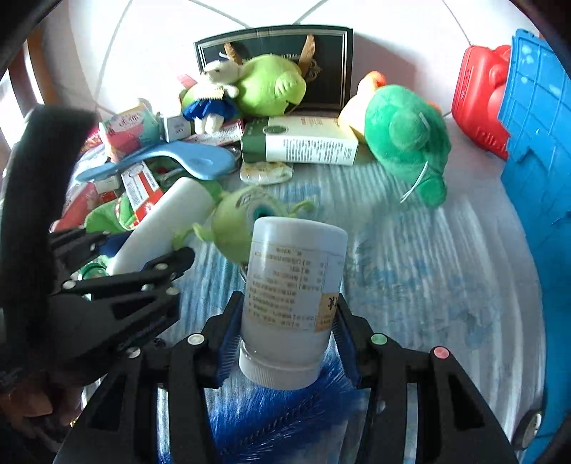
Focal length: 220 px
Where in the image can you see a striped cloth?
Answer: (410, 257)
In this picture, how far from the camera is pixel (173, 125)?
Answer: about 24.2 centimeters
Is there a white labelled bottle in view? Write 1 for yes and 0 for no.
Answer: 1
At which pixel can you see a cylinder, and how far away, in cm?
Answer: (168, 221), 14.6 centimeters
